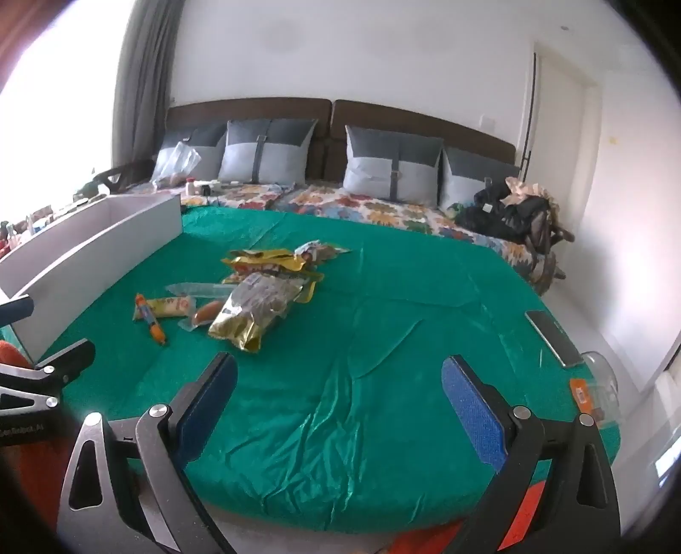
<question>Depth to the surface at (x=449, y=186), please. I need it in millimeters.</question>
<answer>The camera is 1358 mm from the surface at (x=449, y=186).</answer>
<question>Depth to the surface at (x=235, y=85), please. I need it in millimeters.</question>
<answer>The camera is 1347 mm from the surface at (x=235, y=85).</answer>
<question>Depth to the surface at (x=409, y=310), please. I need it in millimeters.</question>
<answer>The camera is 410 mm from the surface at (x=409, y=310).</answer>
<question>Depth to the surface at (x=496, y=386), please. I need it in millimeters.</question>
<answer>The camera is 278 mm from the surface at (x=496, y=386).</answer>
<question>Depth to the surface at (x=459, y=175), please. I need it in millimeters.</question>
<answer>The camera is 1323 mm from the surface at (x=459, y=175).</answer>
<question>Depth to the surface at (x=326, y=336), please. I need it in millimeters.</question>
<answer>The camera is 337 mm from the surface at (x=326, y=336).</answer>
